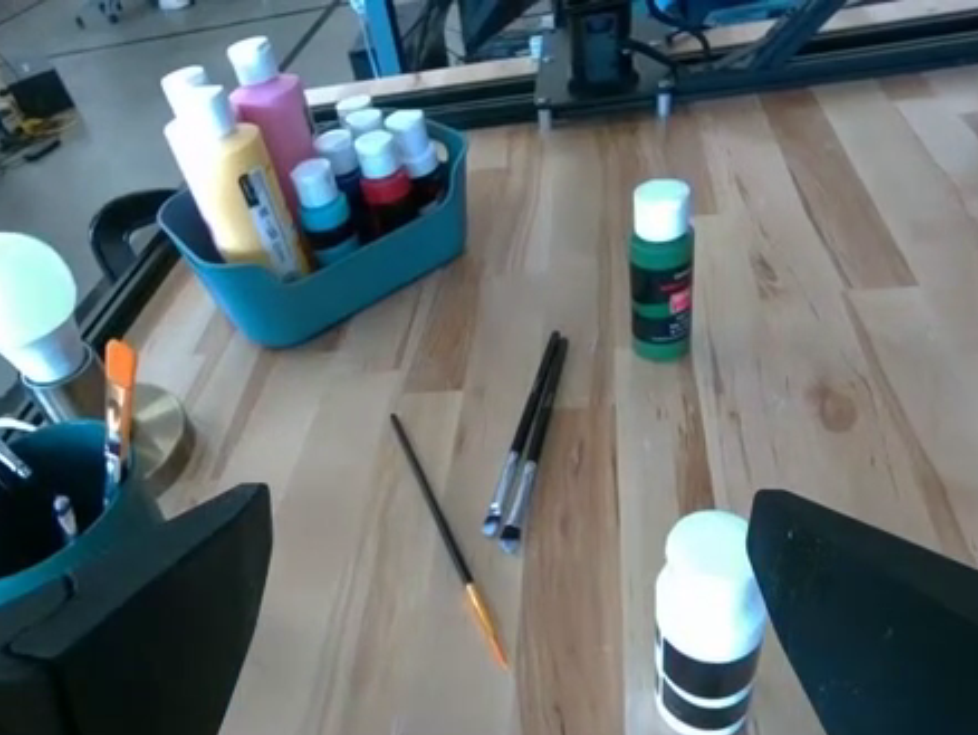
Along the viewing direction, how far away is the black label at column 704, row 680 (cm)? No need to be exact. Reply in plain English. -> The depth is 23cm.
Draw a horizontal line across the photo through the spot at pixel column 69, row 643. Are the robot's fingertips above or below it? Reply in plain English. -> The robot's fingertips appear above the spot at pixel column 69, row 643 in the photo.
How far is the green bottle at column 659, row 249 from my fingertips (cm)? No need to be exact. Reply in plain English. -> 29cm from the fingertips.
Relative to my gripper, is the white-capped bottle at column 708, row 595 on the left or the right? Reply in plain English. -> Should be right.
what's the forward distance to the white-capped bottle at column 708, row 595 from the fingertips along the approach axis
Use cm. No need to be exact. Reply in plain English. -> 8cm forward.
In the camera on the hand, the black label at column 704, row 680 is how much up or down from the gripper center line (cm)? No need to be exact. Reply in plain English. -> Offset is 11cm down.
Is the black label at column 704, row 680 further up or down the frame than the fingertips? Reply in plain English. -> The black label at column 704, row 680 is further down in the frame.
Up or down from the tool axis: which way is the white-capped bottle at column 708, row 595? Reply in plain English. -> Move the gripper down.
